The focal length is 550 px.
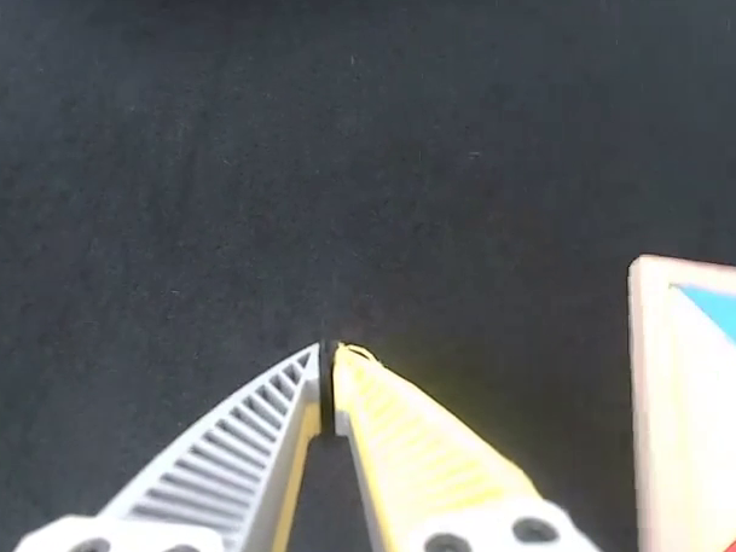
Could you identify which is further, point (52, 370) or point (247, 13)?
point (247, 13)

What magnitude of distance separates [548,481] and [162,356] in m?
0.137

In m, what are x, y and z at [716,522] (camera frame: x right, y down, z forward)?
(0.110, 0.078, 0.177)

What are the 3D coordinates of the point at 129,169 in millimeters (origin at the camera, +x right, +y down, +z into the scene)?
(-96, -43, 220)

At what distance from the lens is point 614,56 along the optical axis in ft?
0.837

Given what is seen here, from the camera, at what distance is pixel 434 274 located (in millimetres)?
209

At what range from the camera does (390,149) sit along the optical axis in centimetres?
23.1

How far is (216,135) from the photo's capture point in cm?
22.9

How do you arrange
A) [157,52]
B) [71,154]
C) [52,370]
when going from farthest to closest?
[157,52]
[71,154]
[52,370]

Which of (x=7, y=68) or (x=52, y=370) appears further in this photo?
(x=7, y=68)

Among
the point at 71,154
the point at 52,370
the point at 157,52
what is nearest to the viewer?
the point at 52,370

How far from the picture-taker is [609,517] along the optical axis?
0.180m

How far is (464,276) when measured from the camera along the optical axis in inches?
8.27

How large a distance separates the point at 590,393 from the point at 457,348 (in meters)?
0.048

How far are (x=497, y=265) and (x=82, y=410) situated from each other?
0.157 m

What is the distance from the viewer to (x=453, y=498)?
0.279 ft

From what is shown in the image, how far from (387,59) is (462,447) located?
0.200 meters

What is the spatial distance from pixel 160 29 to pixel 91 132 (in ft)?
0.200

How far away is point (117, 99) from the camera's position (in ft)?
0.764

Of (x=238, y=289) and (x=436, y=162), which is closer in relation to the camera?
(x=238, y=289)

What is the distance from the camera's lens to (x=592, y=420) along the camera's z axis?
0.191 meters

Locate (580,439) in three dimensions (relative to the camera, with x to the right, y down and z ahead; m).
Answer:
(0.072, 0.055, 0.189)

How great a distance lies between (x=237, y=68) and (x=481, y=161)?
11.5 cm
